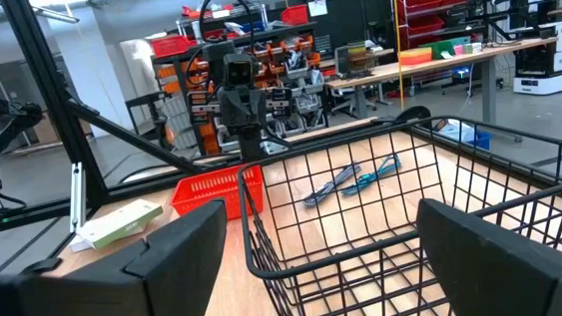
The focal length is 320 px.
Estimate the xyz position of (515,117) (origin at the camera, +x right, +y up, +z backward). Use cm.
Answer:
(231.6, 40.4, -310.2)

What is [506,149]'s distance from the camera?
2.495 metres

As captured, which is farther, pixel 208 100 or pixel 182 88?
pixel 182 88

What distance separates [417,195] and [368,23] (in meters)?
4.032

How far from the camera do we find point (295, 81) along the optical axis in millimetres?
2249

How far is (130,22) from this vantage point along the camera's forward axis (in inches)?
175.40

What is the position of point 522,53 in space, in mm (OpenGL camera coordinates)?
(2872, 1246, -3726)

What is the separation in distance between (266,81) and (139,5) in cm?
329.5

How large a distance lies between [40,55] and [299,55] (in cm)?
175.8

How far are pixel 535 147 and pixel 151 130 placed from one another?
4224mm

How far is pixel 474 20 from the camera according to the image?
10.937 feet

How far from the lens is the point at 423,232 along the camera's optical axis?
10.2 cm

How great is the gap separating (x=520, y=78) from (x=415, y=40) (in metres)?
1.560

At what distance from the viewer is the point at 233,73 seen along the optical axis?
0.566 m

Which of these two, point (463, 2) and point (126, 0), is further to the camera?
point (126, 0)

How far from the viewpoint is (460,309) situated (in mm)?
83

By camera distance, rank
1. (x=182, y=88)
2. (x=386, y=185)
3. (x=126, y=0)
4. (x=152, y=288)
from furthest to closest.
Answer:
1. (x=126, y=0)
2. (x=182, y=88)
3. (x=386, y=185)
4. (x=152, y=288)

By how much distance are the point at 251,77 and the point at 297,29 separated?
1768mm

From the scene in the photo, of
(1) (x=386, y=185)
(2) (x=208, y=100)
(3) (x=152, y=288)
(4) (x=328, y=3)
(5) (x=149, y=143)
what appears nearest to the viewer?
(3) (x=152, y=288)

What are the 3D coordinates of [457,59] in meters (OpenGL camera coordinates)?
(1.267, 0.708, -2.269)

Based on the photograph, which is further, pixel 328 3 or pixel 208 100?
pixel 328 3

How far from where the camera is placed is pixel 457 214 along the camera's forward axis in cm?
8.8

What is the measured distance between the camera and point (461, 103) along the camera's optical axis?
369.3cm
